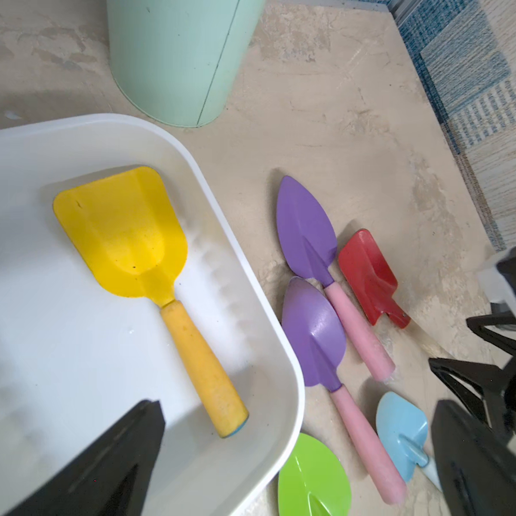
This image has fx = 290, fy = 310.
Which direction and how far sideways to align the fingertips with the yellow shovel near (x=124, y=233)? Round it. 13 cm left
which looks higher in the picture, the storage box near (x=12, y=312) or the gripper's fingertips the storage box near (x=12, y=312)
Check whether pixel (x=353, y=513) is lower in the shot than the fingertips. yes
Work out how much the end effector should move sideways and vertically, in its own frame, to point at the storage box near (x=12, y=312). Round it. 19 cm left and 3 cm down
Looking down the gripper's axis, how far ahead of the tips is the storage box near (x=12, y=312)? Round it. about 9 cm
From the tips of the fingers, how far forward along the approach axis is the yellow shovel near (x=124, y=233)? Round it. about 13 cm
